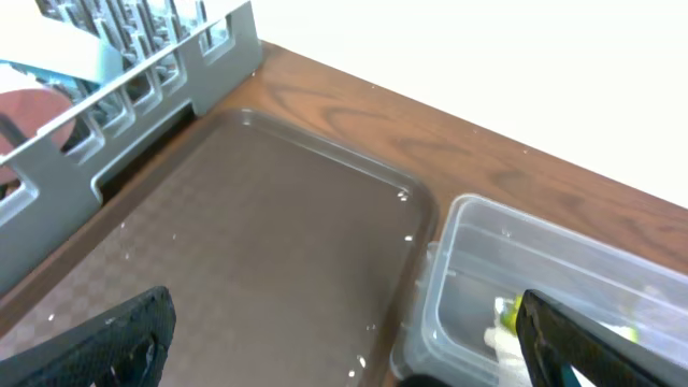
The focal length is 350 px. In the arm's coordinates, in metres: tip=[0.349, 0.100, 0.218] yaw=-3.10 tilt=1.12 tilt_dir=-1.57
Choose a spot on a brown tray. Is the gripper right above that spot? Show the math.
Brown tray: at (281, 231)
Where the gripper would land: below the image
Error right in the image ≈ -0.044 m
Error up in the image ≈ 0.165 m
Image right, in the arm's axes = (cos(yaw), sin(yaw)) = (cos(-3.10), sin(-3.10)) = (-0.999, -0.042)
Image up, in the arm's axes = (-sin(yaw), cos(yaw)) = (0.042, -0.999)
Move = error right × image right + error up × image up = -0.044 × (-0.999, -0.042) + 0.165 × (0.042, -0.999) = (0.051, -0.163) m
Goal = tip + move = (0.349, 0.100) + (0.051, -0.163) = (0.400, -0.063) m
Length of the move = √(0.051² + (-0.163)²) = 0.171 m
Lined up (within 0.02 m)? 0.171 ≥ 0.02, so no
